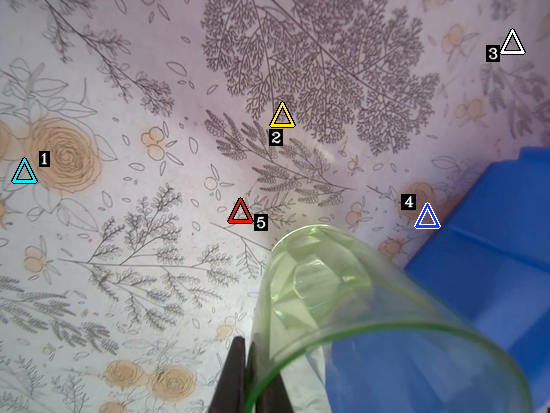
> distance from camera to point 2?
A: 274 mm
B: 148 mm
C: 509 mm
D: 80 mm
B
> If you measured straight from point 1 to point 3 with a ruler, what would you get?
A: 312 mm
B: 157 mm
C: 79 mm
A
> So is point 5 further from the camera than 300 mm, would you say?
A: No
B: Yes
A
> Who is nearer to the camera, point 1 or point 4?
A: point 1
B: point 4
A
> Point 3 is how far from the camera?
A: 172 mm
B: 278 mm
A
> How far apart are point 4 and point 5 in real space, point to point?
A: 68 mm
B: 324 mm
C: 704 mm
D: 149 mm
D
